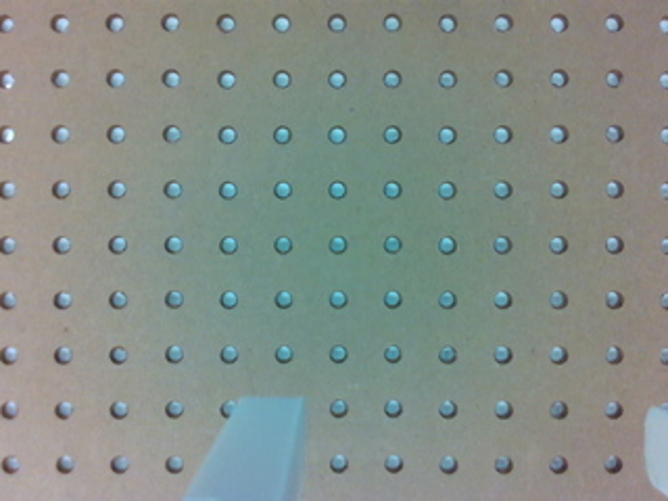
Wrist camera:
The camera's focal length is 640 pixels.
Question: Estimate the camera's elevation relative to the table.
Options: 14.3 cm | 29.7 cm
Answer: 29.7 cm

